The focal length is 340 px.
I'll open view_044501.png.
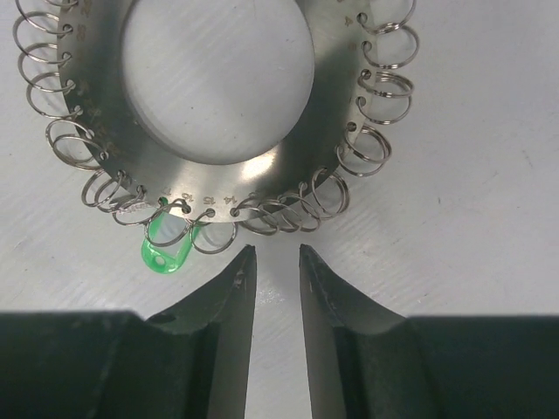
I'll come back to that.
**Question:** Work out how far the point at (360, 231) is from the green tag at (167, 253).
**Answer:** About 9.8 cm.

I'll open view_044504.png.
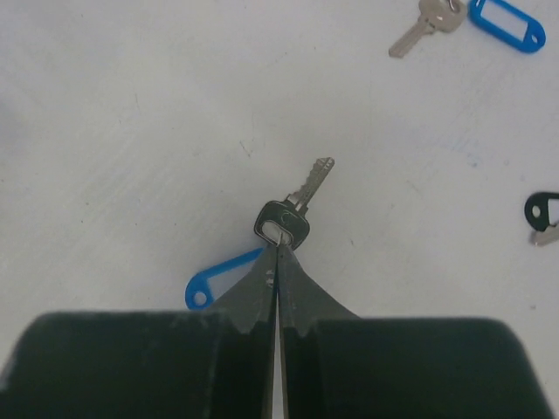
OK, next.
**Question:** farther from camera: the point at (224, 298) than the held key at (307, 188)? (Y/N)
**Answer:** N.

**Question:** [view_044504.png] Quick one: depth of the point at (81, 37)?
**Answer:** That's 16.5 cm.

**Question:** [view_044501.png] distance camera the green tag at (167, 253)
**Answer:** Looks like 17.4 cm.

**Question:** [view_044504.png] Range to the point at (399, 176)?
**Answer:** 17.1 cm or so.

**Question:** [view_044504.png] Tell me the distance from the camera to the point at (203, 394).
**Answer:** 2.9 cm or so.

